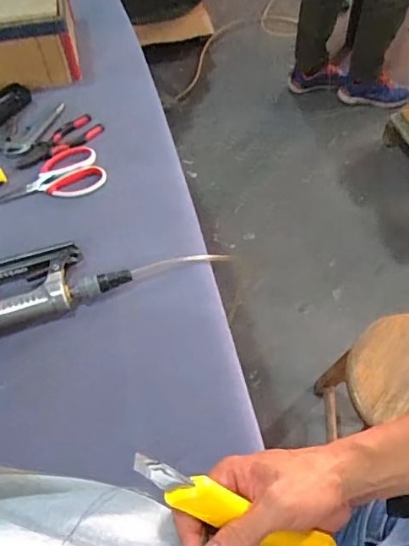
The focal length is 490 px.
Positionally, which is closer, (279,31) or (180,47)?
(180,47)

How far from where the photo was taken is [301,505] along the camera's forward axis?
0.311 metres

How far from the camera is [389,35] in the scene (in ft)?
6.125

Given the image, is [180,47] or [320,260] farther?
[180,47]

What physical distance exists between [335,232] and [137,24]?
115.9cm

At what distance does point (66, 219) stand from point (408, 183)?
4.303ft

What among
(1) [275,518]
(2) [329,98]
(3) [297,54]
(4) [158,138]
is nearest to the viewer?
(1) [275,518]

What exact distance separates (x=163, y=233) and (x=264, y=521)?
52.5 cm

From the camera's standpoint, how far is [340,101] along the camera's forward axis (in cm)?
194.3

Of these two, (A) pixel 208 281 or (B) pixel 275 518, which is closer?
(B) pixel 275 518

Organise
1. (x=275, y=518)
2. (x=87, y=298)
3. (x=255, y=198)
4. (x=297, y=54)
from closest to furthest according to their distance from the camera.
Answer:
(x=275, y=518) < (x=87, y=298) < (x=255, y=198) < (x=297, y=54)

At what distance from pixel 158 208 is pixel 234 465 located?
0.525 meters

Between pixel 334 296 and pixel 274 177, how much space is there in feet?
1.724

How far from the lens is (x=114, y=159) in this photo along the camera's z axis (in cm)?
81.0

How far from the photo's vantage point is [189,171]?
1.819 m

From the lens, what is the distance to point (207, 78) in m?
2.163

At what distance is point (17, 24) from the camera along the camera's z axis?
0.821 metres

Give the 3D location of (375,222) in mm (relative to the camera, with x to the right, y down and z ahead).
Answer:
(581, -172, 1626)

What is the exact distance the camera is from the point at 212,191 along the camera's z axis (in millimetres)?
1766

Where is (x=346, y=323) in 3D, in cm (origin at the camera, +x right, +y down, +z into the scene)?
(44.1, 15.4, 148.5)

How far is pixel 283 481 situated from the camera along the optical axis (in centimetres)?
32.1

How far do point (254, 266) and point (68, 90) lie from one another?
2.750ft

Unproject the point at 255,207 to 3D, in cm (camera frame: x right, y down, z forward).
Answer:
(18.4, -23.5, 172.9)
